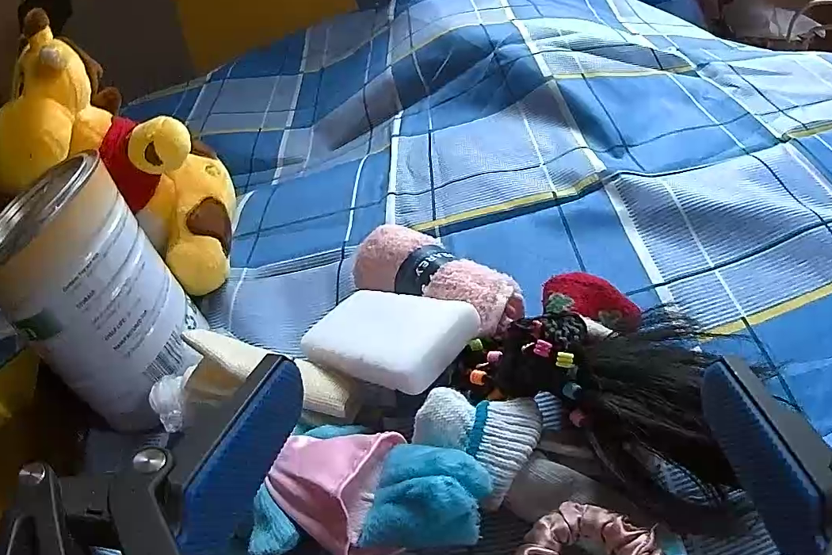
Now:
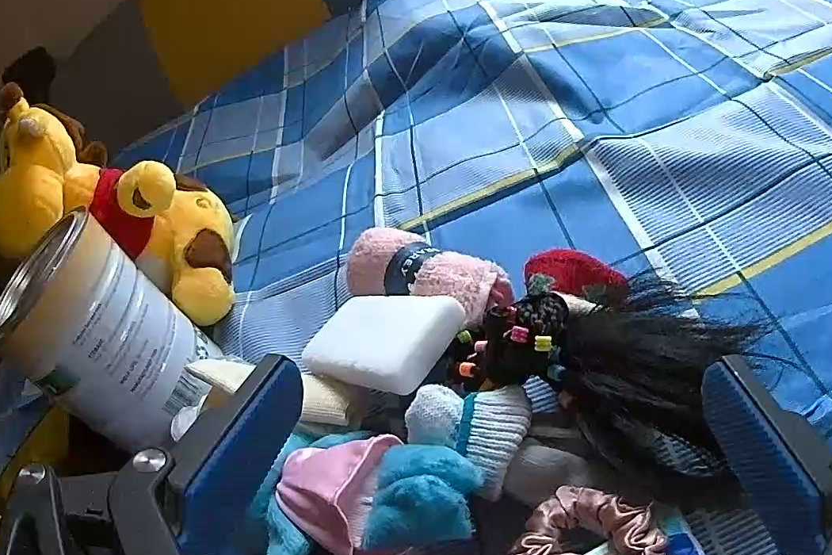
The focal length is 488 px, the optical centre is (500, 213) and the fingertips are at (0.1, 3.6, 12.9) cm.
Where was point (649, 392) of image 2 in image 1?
[669, 419]
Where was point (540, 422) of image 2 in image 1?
[548, 438]
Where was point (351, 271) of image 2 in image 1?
[360, 264]
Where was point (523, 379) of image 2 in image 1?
[533, 393]
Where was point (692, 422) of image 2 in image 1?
[702, 452]
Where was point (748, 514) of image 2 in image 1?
[740, 543]
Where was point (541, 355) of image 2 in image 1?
[561, 371]
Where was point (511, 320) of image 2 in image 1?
[535, 334]
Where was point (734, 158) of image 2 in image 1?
[747, 210]
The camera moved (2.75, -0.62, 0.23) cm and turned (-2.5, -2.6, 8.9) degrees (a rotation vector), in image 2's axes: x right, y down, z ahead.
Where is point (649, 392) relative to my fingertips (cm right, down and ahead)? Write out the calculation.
In image 1: (669, 419)
Lens distortion: too large to triangulate
Depth by eye ≈ 16.8 cm
Right of the camera ≈ 5.6 cm
Down from the camera ≈ 6.7 cm
Offset = (right, down, depth) − fingertips = (5.6, 6.7, 16.8) − (0.1, 3.6, 12.9) = (5.5, 3.1, 3.9) cm
Between the fingers? no
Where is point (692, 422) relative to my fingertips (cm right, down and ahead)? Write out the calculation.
In image 1: (702, 452)
Lens distortion: too large to triangulate
Depth by eye ≈ 16.1 cm
Right of the camera ≈ 7.2 cm
Down from the camera ≈ 7.9 cm
Offset = (right, down, depth) − fingertips = (7.2, 7.9, 16.1) − (0.1, 3.6, 12.9) = (7.1, 4.3, 3.2) cm
Between the fingers? no
